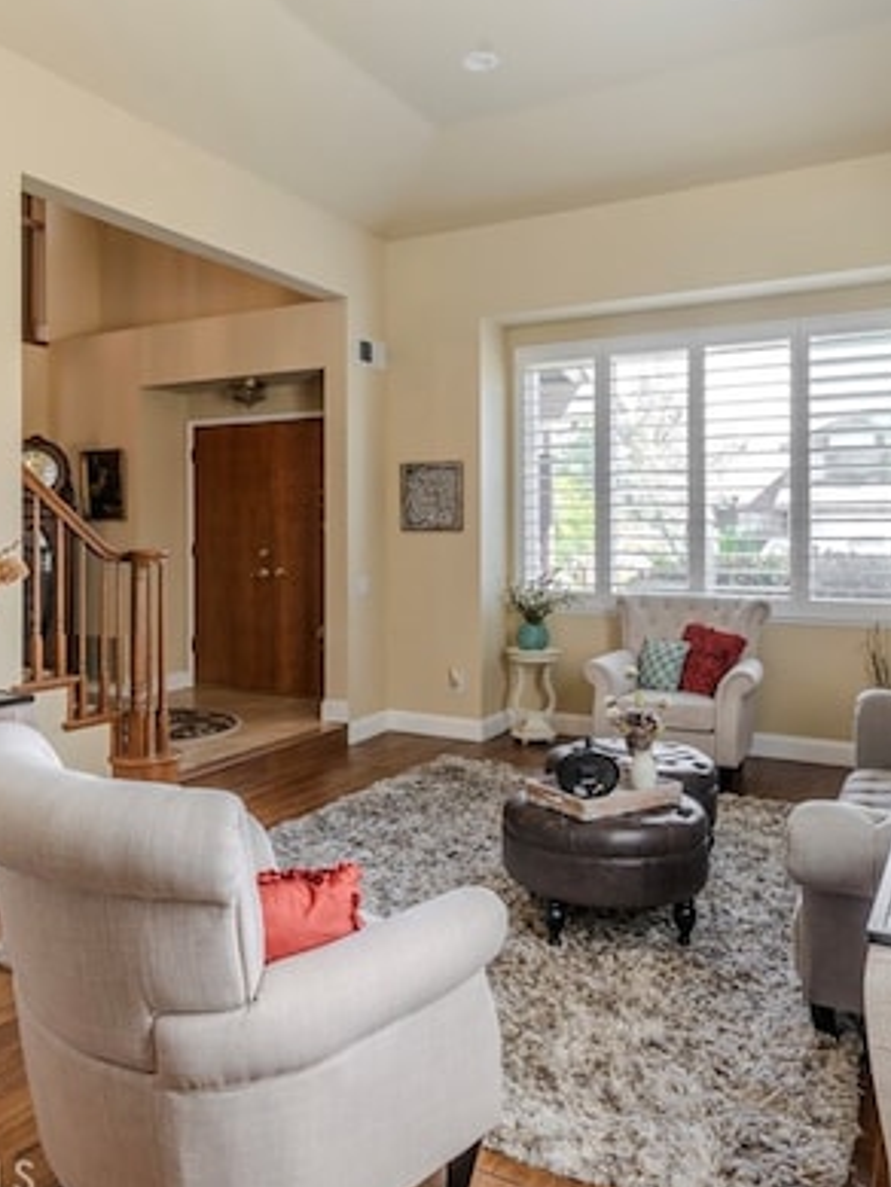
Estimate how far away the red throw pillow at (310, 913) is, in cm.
184.1
